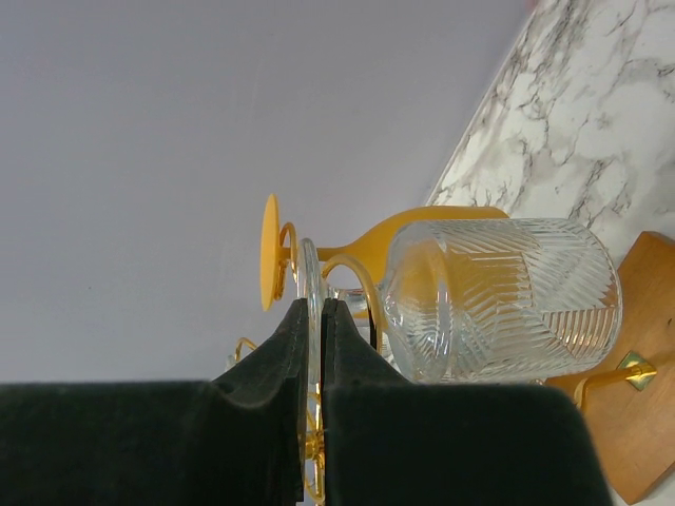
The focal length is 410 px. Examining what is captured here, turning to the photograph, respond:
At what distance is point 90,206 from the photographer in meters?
0.51

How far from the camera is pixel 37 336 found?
656mm

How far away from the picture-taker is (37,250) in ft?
1.76

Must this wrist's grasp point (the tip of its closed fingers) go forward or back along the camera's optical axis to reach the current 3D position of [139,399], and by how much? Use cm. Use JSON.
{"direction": "back", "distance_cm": 11.6}

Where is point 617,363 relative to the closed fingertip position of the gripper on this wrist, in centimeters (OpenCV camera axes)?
(25.6, 7.7, 22.0)

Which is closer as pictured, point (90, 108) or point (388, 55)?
point (90, 108)

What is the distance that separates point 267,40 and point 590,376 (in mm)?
462

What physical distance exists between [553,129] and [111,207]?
1.764ft

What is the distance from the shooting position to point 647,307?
0.35 metres

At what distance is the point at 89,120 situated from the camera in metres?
0.44

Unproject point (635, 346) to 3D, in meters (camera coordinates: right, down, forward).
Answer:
(0.256, 0.078, 0.354)

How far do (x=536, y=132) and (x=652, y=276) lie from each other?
0.21 metres

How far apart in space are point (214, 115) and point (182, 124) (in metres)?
0.04

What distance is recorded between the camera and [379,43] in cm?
46.6

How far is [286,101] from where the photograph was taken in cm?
48.7

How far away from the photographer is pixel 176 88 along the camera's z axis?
0.44m

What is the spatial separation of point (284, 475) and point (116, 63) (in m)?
0.45

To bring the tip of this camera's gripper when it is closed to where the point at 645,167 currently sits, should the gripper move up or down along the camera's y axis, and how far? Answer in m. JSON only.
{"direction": "up", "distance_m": 0.099}

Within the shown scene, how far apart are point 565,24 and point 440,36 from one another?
0.13m

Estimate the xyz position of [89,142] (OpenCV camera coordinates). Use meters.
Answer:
(-0.280, -0.126, 0.455)

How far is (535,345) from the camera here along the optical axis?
0.15m

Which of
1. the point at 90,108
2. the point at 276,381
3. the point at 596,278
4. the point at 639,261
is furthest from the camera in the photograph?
the point at 90,108

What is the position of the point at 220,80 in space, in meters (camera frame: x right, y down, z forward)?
(-0.130, -0.191, 0.447)

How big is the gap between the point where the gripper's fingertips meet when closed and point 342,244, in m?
0.56

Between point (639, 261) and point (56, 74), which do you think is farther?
point (56, 74)

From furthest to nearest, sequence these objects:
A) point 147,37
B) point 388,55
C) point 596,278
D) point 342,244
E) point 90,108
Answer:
point 342,244 > point 388,55 > point 90,108 > point 147,37 > point 596,278

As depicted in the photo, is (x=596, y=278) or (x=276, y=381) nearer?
(x=276, y=381)
